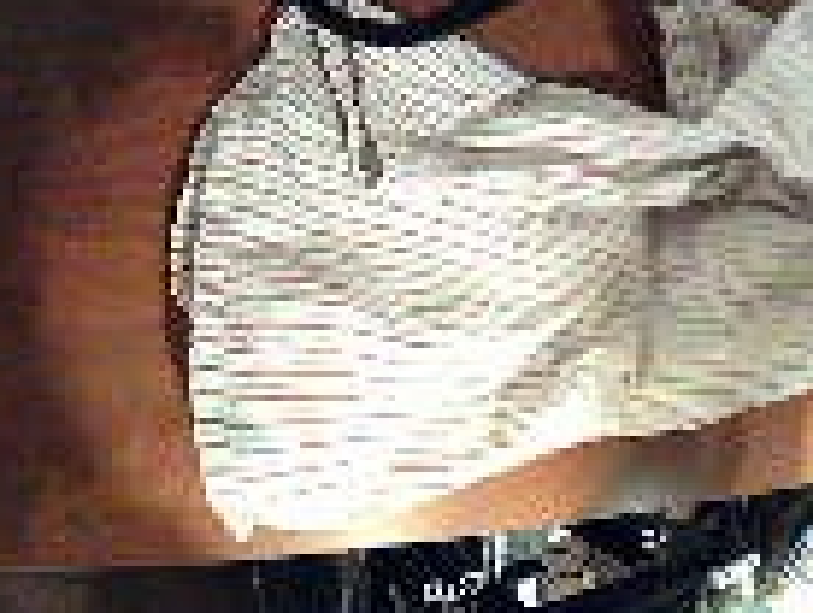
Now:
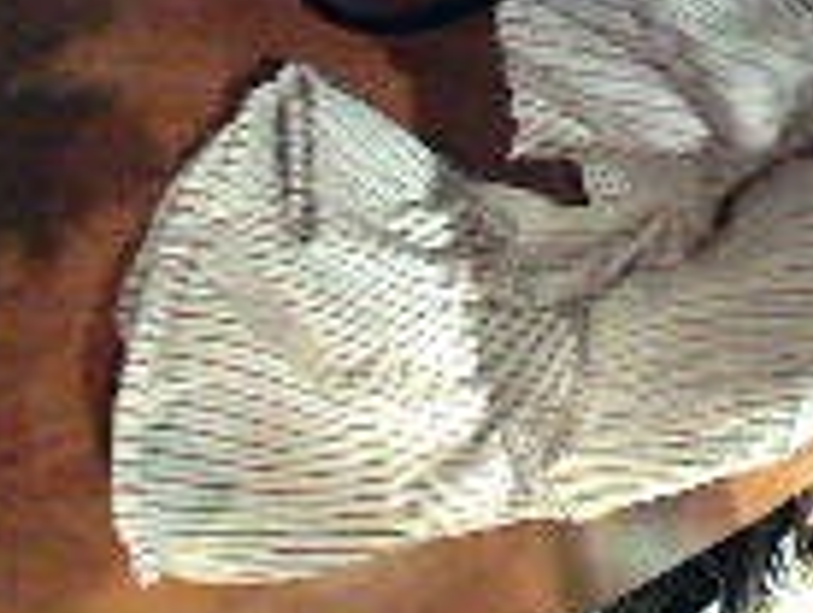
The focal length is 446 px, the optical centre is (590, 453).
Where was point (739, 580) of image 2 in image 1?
[761, 557]
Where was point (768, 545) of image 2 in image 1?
[796, 528]
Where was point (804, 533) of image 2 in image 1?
out of view
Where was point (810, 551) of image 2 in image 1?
out of view
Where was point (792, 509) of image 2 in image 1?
out of view
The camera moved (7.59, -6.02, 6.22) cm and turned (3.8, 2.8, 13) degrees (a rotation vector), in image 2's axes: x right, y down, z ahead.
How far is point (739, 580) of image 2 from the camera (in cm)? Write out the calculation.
In image 1: (761, 557)
Lens distortion: too large to triangulate
Depth by eye ≈ 91.6 cm
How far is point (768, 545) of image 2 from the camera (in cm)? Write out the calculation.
In image 1: (796, 528)
Lens distortion: too large to triangulate
Depth by eye ≈ 97.2 cm
